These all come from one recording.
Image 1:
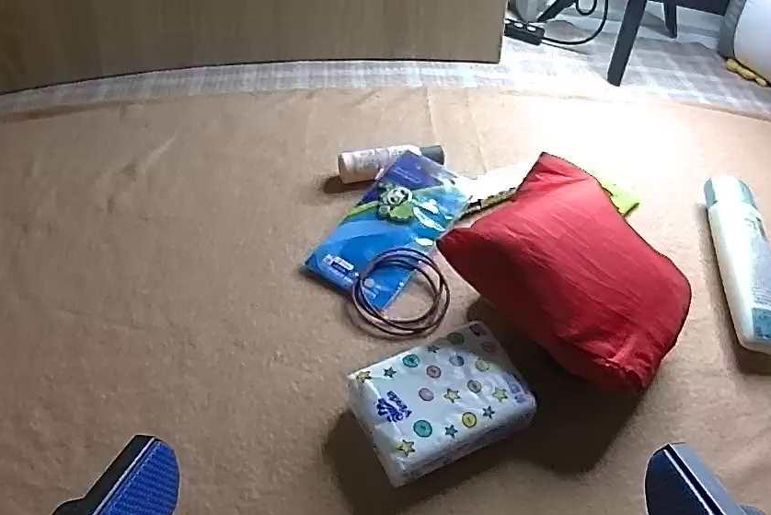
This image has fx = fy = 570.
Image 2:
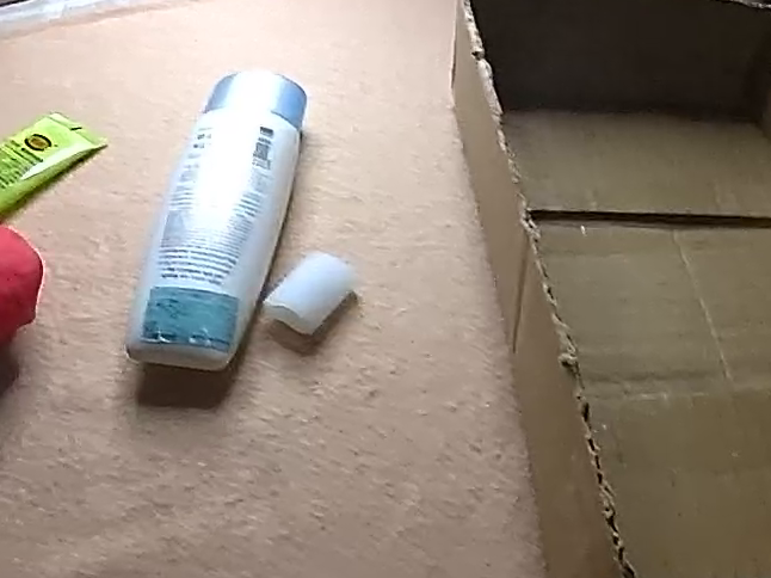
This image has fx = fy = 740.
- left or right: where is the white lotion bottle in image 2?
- Left.
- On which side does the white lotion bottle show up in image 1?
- Right.
